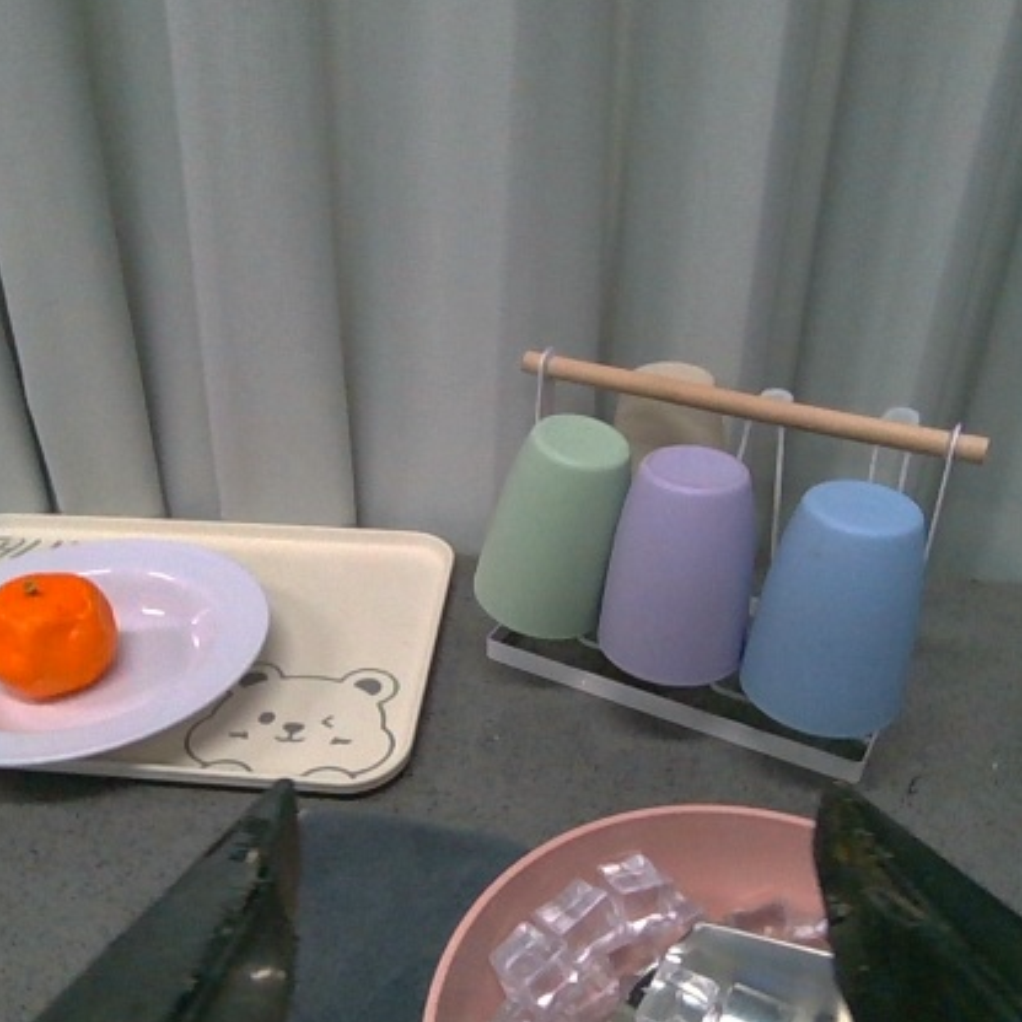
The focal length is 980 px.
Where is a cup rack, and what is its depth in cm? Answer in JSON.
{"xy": [716, 708], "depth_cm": 53.9}
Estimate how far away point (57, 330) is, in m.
0.649
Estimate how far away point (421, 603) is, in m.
0.667
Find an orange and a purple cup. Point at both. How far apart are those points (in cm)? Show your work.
Orange: at (45, 627), depth ≈ 54.4 cm
Purple cup: at (679, 583), depth ≈ 47.5 cm
Gap in the image plane ≈ 33.8 cm
Depth gap = 54.4 − 47.5 = 6.9 cm
Distance = √(gap in the image plane² + depth gap²) = √(33.8² + 6.9²) = 34.5 cm
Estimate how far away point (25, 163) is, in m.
0.586
